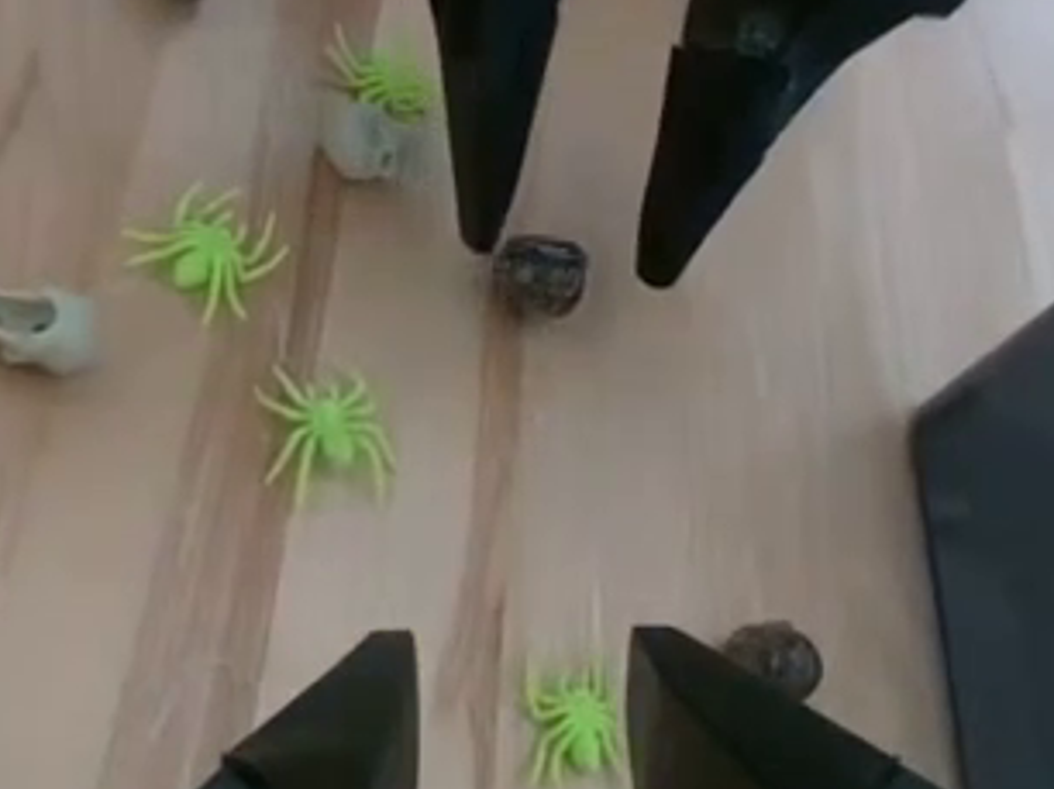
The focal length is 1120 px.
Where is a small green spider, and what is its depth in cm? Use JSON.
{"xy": [570, 697], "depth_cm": 22.5}
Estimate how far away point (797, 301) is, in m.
0.309
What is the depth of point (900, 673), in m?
0.268
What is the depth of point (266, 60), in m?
0.261
